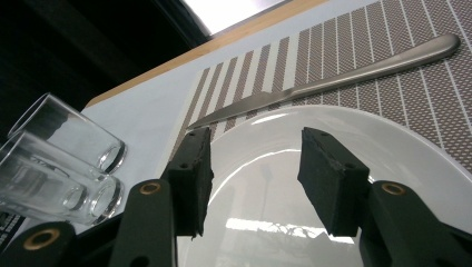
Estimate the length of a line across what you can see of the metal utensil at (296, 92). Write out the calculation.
Actual size ≈ 23.1 cm
Edge pixels: (188, 126), (460, 41)
Size in pixels = √((460 − 188)² + (126 − 41)²) = 285 px
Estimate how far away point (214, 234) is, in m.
0.171
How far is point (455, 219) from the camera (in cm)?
9.9
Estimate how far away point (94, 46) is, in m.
1.359
